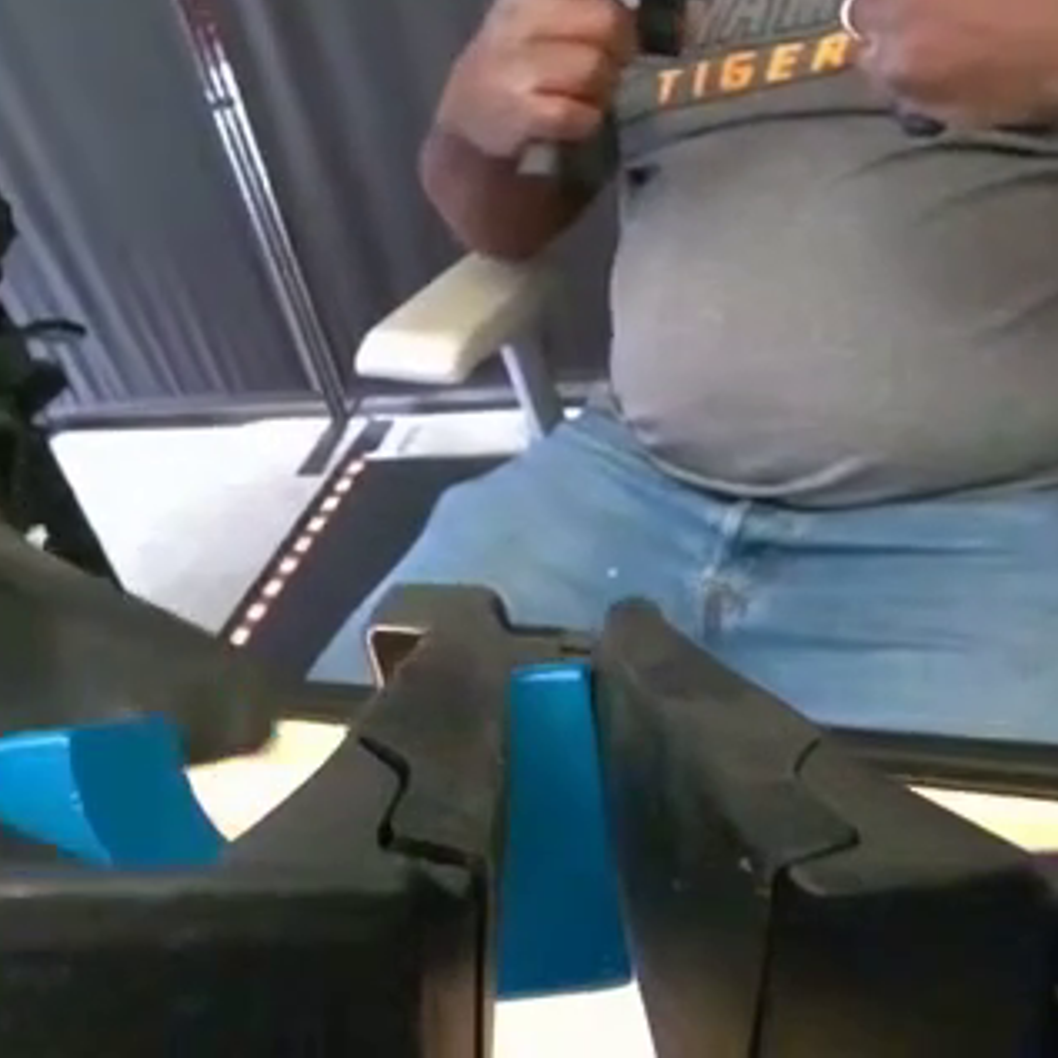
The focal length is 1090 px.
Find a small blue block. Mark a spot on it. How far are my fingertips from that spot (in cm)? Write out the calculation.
Where the fingertips would meet: at (541, 657), depth ≈ 11.0 cm
Small blue block: at (559, 919), depth ≈ 9.7 cm
Ahead = object depth - fingertip depth = 9.7 - 11.0 = -1.3 cm
Right of the fingertips ≈ 0.0 cm
Down from the fingertips ≈ 2.2 cm
Distance = sqrt(ahead^2 + right^2 + down^2) = sqrt((-1.3)^2 + 0.0^2 + 2.2^2) = 2.6 cm
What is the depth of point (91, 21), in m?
2.04
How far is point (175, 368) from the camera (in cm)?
254.1
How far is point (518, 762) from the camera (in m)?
0.10
